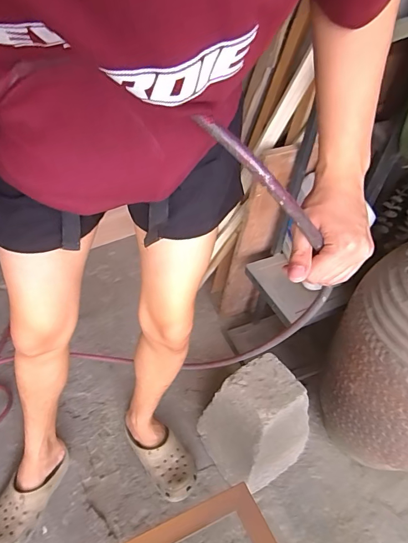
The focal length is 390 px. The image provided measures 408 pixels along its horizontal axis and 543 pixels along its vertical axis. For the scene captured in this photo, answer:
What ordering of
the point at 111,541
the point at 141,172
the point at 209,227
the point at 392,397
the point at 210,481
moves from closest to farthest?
1. the point at 141,172
2. the point at 209,227
3. the point at 392,397
4. the point at 111,541
5. the point at 210,481

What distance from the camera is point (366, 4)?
32.9 centimetres

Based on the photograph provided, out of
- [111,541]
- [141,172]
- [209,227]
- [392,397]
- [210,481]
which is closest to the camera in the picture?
[141,172]

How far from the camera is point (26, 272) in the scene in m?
0.56

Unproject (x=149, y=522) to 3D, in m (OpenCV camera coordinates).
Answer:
(-0.127, 0.588, 0.831)

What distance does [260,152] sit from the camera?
33.28 inches

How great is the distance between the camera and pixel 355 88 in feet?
1.28

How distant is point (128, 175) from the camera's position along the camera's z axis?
402 mm

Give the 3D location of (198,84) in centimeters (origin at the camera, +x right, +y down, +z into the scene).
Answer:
(-0.5, -12.6, 28.2)

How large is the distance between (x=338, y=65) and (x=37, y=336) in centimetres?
53.3

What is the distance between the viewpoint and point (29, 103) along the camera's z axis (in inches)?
16.82

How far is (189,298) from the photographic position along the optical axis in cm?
61.2

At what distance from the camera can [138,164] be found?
0.39m

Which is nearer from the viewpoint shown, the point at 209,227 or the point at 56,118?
the point at 56,118

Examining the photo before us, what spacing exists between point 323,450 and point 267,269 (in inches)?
19.71

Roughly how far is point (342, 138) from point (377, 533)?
902 millimetres

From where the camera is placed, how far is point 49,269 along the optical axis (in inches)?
22.45

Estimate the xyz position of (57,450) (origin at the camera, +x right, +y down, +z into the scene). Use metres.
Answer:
(-0.350, 0.428, 0.854)

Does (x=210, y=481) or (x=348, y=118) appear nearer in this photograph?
(x=348, y=118)

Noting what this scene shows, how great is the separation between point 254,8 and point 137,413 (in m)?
0.81

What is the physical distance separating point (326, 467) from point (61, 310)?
78.3 centimetres

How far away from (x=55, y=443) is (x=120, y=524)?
0.797ft
